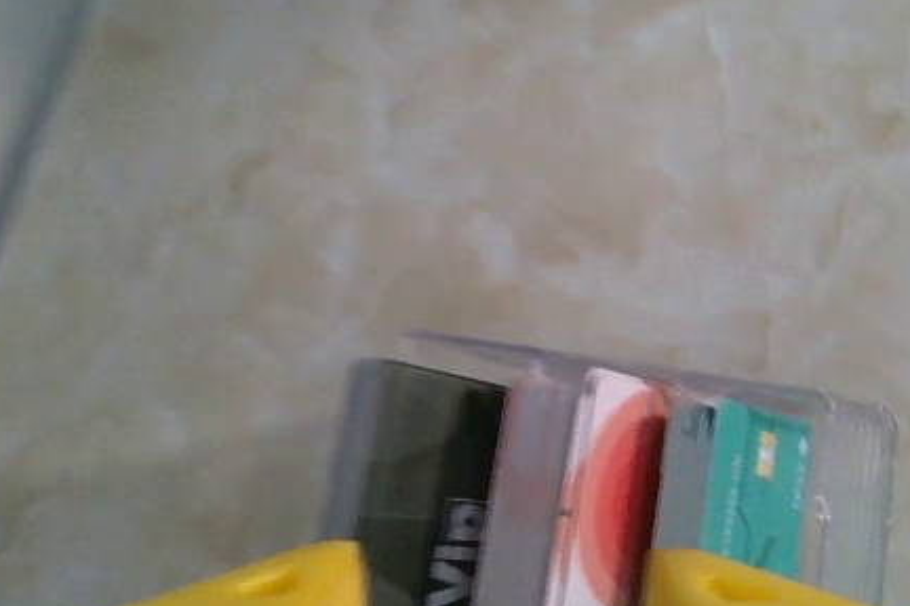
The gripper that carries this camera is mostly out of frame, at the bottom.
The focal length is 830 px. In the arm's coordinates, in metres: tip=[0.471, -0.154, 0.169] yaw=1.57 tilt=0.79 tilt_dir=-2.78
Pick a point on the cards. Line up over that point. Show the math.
Cards: pixel (605, 514)
Spot straight below the gripper: (688, 547)
Error right in the image ~ -0.009 m
Error up in the image ~ 0.008 m
Image right, in the arm's axes = (cos(yaw), sin(yaw)) = (cos(1.57), sin(1.57)) = (0.001, 1.000)
Image up, in the arm's axes = (-sin(yaw), cos(yaw)) = (-1.000, 0.001)
Move = error right * image right + error up * image up = -0.009 * (0.001, 1.000) + 0.008 * (-1.000, 0.001) = (-0.008, -0.009) m
Target = tip + move = (0.471, -0.154) + (-0.008, -0.009) = (0.463, -0.163) m
Distance to move = sqrt((-0.008)**2 + (-0.009)**2) = 0.012 m
Lined up to begin with (within 0.02 m)? 0.012 < 0.02, so yes
